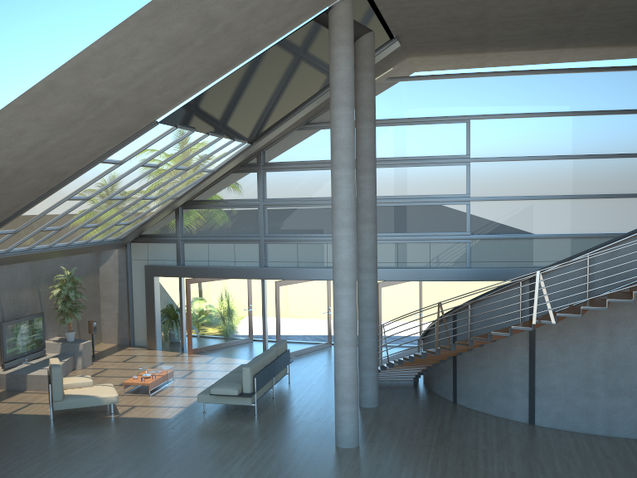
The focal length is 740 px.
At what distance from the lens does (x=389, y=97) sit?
57.2ft

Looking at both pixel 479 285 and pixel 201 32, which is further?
pixel 479 285

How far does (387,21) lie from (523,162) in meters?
5.36

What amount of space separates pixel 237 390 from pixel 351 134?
5067 mm

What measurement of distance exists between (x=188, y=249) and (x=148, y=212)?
6.01 feet

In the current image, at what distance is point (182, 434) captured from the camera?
40.3 ft

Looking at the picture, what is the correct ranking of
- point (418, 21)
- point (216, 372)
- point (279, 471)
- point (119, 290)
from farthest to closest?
point (119, 290)
point (216, 372)
point (418, 21)
point (279, 471)

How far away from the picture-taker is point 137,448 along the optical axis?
11574 millimetres

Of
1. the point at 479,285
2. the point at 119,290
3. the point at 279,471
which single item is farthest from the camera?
the point at 479,285

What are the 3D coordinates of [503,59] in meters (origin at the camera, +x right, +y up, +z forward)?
(4.35, 4.22, 17.73)

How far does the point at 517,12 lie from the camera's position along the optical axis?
43.6 ft

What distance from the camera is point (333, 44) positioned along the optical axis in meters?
11.3

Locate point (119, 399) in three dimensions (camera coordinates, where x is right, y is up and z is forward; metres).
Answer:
(-3.99, -3.23, 14.52)

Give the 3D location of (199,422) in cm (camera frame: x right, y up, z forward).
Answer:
(-212, -328, 1293)

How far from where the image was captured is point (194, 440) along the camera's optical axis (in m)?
12.0

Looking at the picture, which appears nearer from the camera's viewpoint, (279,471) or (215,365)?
(279,471)

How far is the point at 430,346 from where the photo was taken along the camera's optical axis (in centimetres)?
1505

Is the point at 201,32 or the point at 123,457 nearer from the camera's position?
the point at 201,32

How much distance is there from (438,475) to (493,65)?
11466 mm

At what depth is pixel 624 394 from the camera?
1194 cm

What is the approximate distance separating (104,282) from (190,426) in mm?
8727

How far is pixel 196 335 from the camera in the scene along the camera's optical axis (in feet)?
62.2

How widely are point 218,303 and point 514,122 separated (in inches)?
342
